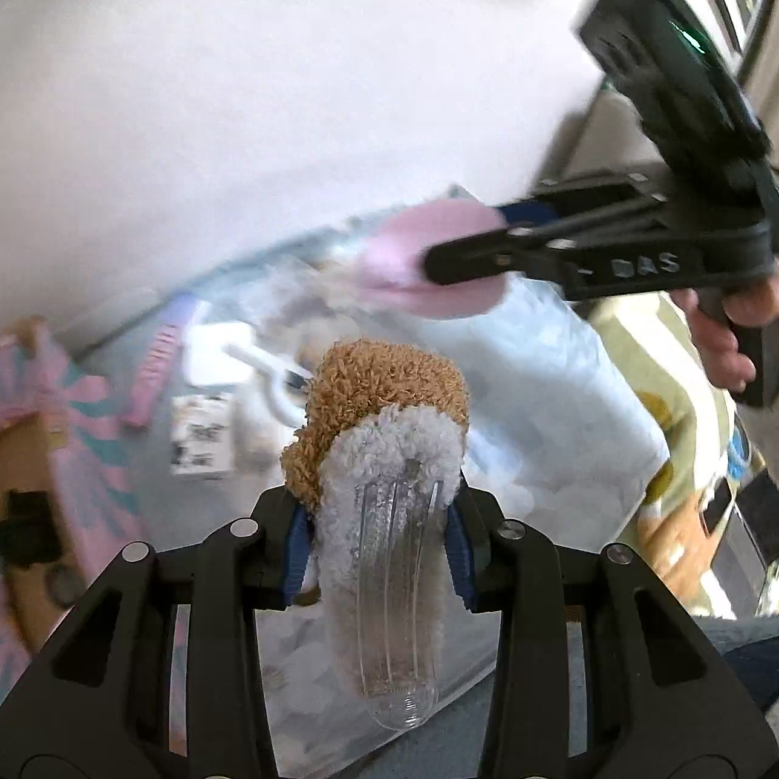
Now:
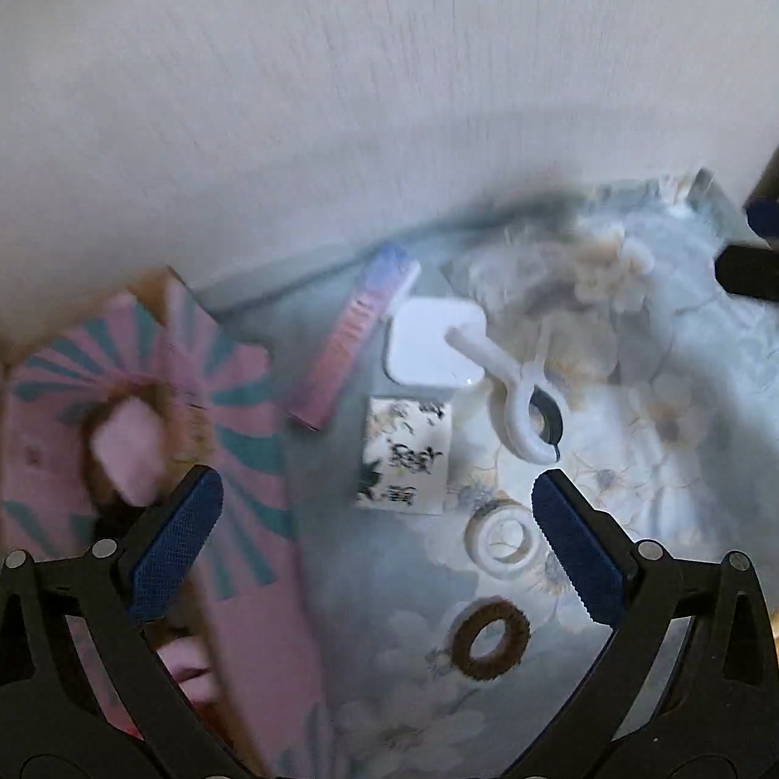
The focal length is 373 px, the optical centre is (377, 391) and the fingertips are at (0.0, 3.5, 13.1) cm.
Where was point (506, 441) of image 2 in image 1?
[274, 415]
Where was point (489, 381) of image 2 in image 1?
[258, 375]
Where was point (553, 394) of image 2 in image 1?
[306, 376]
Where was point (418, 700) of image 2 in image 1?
[263, 637]
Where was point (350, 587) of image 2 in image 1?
[178, 538]
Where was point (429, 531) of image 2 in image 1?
[227, 487]
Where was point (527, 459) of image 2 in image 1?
[288, 423]
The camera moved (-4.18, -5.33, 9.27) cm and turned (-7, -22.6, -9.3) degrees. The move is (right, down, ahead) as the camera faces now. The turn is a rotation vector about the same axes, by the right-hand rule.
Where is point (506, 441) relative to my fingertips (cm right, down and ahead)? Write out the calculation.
Match in image 1: (274, 415)
Lens distortion: too large to triangulate
Estimated depth ≈ 21.1 cm
Right of the camera ≈ 7.7 cm
Down from the camera ≈ 3.0 cm
Offset = (right, down, depth) - fingertips = (7.7, 3.0, 21.1) - (0.0, 3.5, 13.1) = (7.7, -0.5, 8.0) cm
Between the fingers? no
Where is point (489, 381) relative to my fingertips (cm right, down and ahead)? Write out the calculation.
Match in image 1: (258, 375)
Lens distortion: too large to triangulate
Estimated depth ≈ 22.4 cm
Right of the camera ≈ 7.0 cm
Down from the camera ≈ -0.7 cm
Offset = (right, down, depth) - fingertips = (7.0, -0.7, 22.4) - (0.0, 3.5, 13.1) = (7.0, -4.2, 9.3) cm
Between the fingers? no
